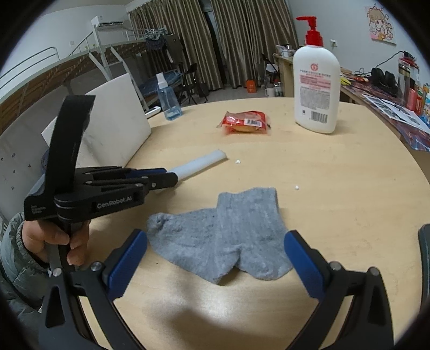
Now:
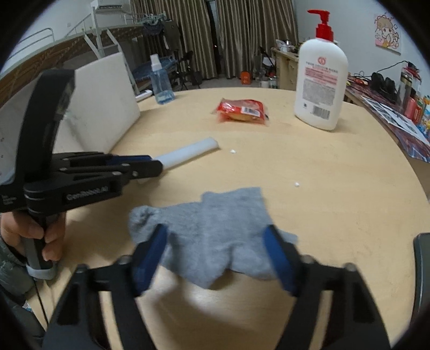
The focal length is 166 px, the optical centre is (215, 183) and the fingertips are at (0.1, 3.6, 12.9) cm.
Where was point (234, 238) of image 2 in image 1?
[243, 241]
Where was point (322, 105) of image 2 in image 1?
[319, 110]
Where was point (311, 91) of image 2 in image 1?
[307, 98]
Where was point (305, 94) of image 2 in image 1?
[303, 101]
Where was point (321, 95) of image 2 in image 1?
[317, 100]
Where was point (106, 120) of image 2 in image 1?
[120, 137]
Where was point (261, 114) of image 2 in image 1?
[262, 124]
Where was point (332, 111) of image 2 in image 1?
[330, 114]
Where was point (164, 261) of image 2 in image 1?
[179, 260]
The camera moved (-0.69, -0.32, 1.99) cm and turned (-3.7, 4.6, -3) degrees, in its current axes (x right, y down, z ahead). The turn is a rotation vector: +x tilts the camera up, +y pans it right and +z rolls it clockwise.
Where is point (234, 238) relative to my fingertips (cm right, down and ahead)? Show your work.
Same point in image 1: (243, 241)
Lens distortion: small
With the camera's turn undone = (243, 241) rotated by (3.7, -4.6, 3) degrees = (226, 230)
Disparity in x = 226 - 234 = -8 px, too small to triangulate
Depth by eye ~ 11.6 cm
Right of the camera ~ 1.4 cm
Down from the camera ~ 4.1 cm
Offset = (right, down, depth) - fingertips = (1.4, 4.1, 11.6) - (0.1, 3.6, 12.9) = (1.3, 0.5, -1.3) cm
Between the fingers? yes
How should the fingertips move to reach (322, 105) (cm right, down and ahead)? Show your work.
Same point in image 1: (319, 110)
Lens distortion: too large to triangulate
Depth by eye ~ 18.6 cm
Right of the camera ~ 15.8 cm
Down from the camera ~ -11.5 cm
Offset = (right, down, depth) - fingertips = (15.8, -11.5, 18.6) - (0.1, 3.6, 12.9) = (15.7, -15.1, 5.7) cm
Between the fingers? no
